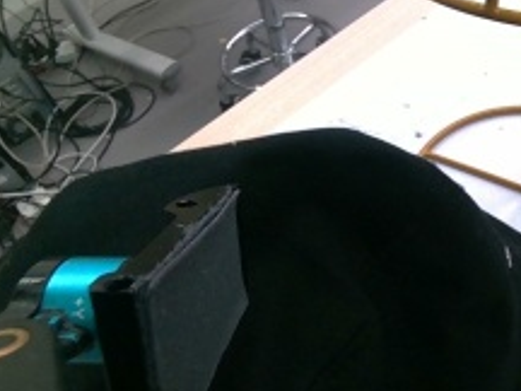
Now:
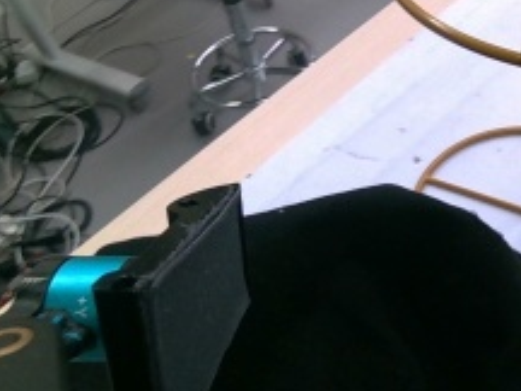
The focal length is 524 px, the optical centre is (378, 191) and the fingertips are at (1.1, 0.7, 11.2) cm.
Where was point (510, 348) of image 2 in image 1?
[469, 302]
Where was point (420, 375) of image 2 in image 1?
[375, 320]
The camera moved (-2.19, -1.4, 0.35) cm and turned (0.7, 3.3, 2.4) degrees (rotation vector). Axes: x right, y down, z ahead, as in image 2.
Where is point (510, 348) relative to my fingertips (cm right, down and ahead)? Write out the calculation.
Match in image 1: (469, 302)
Lens distortion: small
Corrected for the turn = (469, 302) rotated by (-0.7, -3.3, -2.4) degrees = (443, 304)
Shift in x = 443 - 510 = -67 px
Pixels from centre = 443 - 378 = 65 px
Depth = (focal length * move right - pixels from centre * move ahead) / shift = (524 * (-2.19) - 65 * 0.35) / (-67) = (-1147.56 - 22.75) / (-67) = -1170.31 / (-67) = 17.5 cm
Right of the camera = (x - centre x) * depth / focal length = (510 - 378) * 17.5 / 524 = 4.4 cm
Down from the camera = (y - centre y) * depth / focal length = (348 - 191) * 17.5 / 524 = 5.2 cm
From the fingertips = (right, down, depth) - fingertips = (4.4, 5.2, 17.5) - (1.1, 0.7, 11.2) = (3.3, 4.5, 6.3) cm
If I closed now, would that point be between the fingertips? no
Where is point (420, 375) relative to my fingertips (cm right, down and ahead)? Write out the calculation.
Match in image 1: (375, 320)
Lens distortion: small
Corrected for the turn = (375, 320) rotated by (-0.7, -3.3, -2.4) degrees = (350, 328)
Shift in x = 350 - 420 = -70 px
Pixels from centre = 350 - 378 = -28 px
Depth = (focal length * move right - pixels from centre * move ahead) / shift = (524 * (-2.19) - (-28) * 0.35) / (-70) = (-1147.56 - (-9.8)) / (-70) = -1137.76 / (-70) = 16.3 cm
Right of the camera = (x - centre x) * depth / focal length = (420 - 378) * 16.3 / 524 = 1.3 cm
Down from the camera = (y - centre y) * depth / focal length = (375 - 191) * 16.3 / 524 = 5.7 cm
From the fingertips = (right, down, depth) - fingertips = (1.3, 5.7, 16.3) - (1.1, 0.7, 11.2) = (0.2, 5.0, 5.1) cm
If I closed now, would that point be between the fingertips? no
